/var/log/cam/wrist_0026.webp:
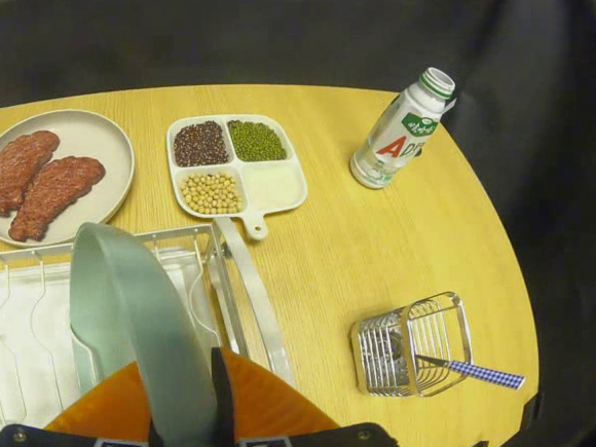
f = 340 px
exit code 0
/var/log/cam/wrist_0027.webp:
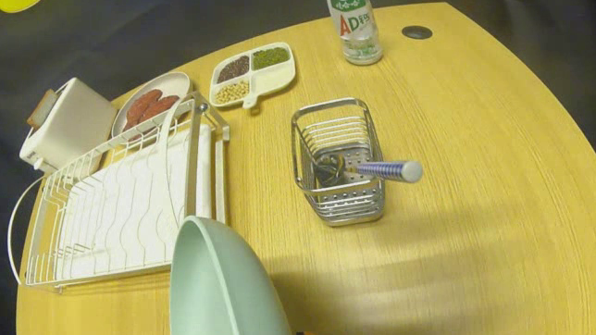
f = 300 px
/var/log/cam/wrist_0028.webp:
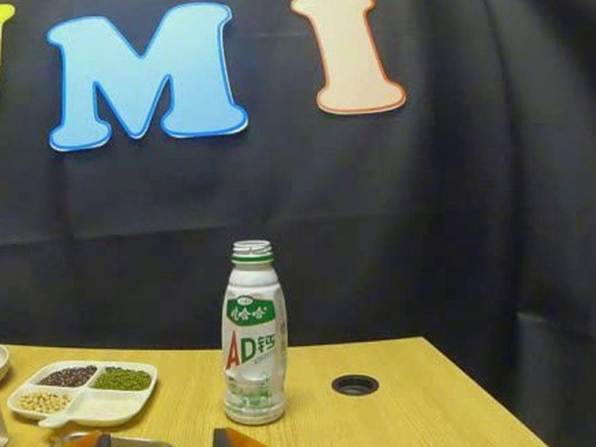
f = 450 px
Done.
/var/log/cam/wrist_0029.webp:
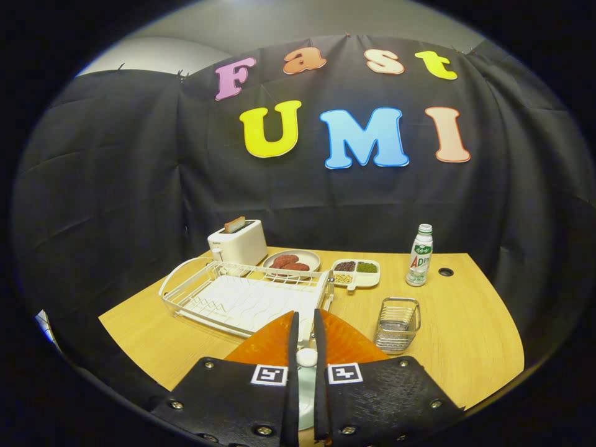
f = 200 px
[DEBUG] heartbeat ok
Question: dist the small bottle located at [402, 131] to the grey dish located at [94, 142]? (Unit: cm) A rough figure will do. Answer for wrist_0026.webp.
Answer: Just about 36 cm.

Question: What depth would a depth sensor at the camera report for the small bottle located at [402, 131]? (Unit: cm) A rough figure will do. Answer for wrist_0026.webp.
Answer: Roughly 36 cm from the viewpoint.

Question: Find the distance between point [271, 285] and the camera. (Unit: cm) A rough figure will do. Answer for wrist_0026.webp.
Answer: The camera is 34 cm from point [271, 285].

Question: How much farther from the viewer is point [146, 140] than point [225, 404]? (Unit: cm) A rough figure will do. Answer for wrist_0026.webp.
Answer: 29 cm farther.

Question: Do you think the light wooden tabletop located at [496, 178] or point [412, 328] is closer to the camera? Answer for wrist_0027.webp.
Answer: The closer one is point [412, 328].

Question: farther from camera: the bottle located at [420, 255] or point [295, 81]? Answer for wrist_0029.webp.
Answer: Probably point [295, 81].

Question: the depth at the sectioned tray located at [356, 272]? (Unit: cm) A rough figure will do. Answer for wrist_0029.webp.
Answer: Depth: 59 cm.

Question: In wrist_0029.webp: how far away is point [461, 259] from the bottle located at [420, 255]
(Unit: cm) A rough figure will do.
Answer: Estimated: 34 cm.

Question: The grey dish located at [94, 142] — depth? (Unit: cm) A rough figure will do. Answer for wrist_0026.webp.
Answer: Somewhere near 34 cm.

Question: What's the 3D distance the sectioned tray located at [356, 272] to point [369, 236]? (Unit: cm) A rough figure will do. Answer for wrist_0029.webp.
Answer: My estimate is 29 cm.

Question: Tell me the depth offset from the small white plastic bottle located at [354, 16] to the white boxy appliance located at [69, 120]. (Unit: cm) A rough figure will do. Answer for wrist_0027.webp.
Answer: 10 cm behind.

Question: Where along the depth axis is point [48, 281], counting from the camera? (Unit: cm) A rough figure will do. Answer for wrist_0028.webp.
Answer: That's 67 cm.

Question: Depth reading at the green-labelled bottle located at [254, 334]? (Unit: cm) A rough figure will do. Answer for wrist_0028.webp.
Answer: Maybe 39 cm.

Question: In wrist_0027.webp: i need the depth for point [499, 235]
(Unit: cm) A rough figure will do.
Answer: I'd say 25 cm.

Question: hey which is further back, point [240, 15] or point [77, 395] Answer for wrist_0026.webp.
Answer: Probably point [240, 15].

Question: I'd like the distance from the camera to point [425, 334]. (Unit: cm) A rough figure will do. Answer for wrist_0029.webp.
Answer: Estimated at 30 cm.

